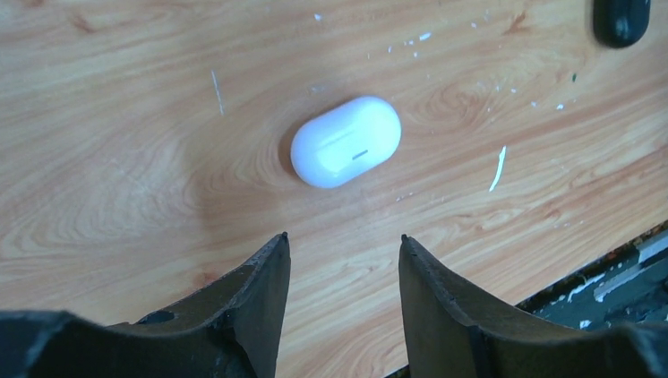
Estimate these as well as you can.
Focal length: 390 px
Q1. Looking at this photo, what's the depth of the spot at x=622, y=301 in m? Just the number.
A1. 0.340

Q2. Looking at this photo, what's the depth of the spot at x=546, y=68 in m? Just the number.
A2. 0.278

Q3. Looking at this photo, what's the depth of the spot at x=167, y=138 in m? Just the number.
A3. 0.205

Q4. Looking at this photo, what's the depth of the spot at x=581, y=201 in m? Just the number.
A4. 0.306

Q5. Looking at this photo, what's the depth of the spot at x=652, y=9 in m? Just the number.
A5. 0.305

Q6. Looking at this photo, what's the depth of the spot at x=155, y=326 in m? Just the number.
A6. 0.066

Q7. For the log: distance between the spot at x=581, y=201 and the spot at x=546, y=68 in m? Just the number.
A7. 0.113

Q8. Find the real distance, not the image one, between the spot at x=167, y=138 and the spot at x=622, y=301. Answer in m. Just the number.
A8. 0.399

